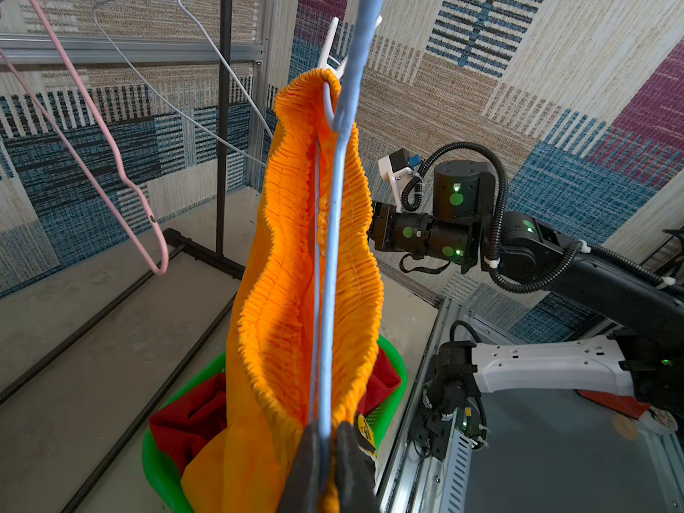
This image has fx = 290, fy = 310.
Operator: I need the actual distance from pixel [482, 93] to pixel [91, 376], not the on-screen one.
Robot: 33.5 in
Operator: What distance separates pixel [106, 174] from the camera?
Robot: 23.5 in
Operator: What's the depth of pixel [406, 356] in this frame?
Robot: 25.0 in
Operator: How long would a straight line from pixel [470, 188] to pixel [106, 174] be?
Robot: 28.1 in
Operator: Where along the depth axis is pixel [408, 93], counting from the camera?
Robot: 25.3 in
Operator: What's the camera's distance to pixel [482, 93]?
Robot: 23.0 in
